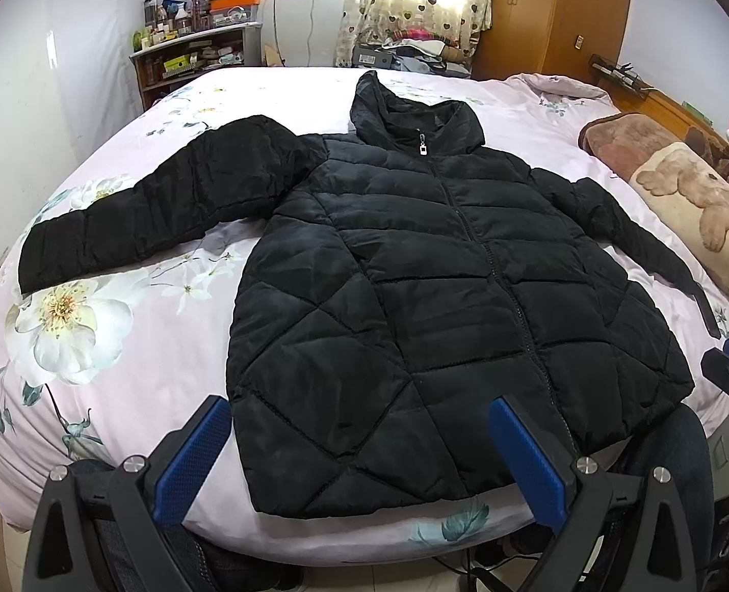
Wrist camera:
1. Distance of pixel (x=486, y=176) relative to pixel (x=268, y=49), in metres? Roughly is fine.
1.84
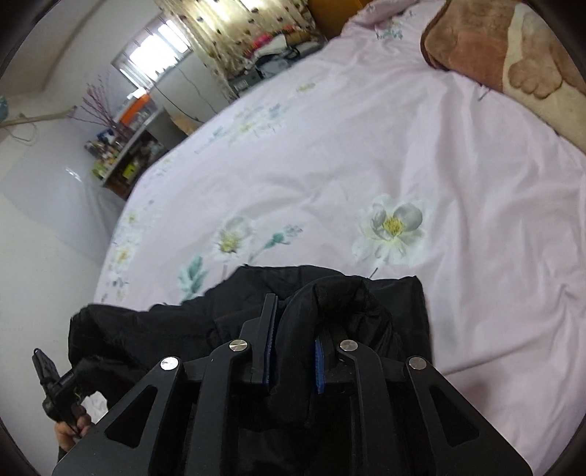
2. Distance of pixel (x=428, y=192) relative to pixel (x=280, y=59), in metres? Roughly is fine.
1.42
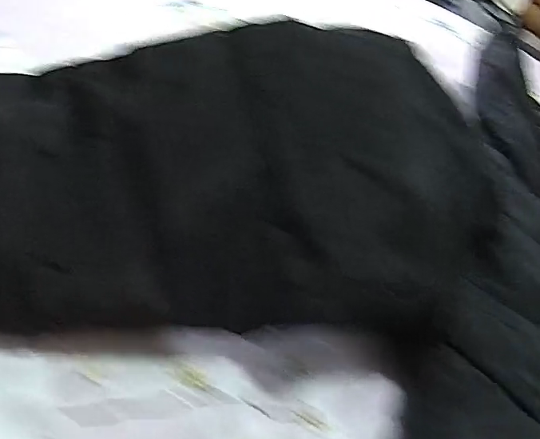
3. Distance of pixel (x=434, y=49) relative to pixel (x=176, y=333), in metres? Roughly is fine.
0.66
